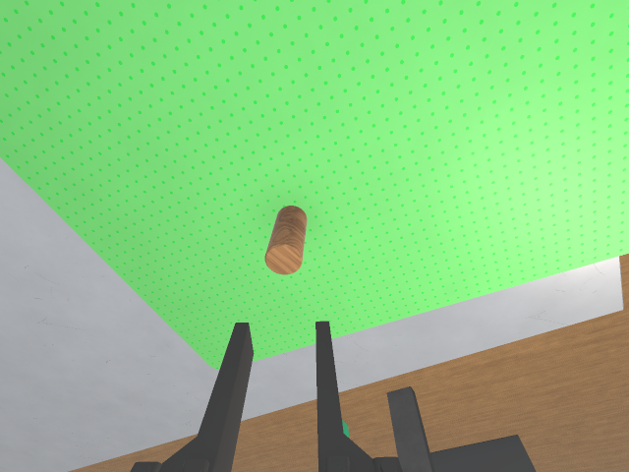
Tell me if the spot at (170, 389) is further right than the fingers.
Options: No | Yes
No
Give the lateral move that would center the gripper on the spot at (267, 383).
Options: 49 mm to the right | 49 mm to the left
49 mm to the left
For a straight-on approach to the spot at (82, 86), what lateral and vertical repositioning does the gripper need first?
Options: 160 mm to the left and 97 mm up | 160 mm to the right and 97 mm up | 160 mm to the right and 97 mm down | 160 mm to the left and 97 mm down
160 mm to the left and 97 mm up
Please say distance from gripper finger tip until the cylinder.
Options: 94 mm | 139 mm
94 mm
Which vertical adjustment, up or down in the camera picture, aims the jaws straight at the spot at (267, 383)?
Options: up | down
down
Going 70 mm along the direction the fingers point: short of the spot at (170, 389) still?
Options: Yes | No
Yes
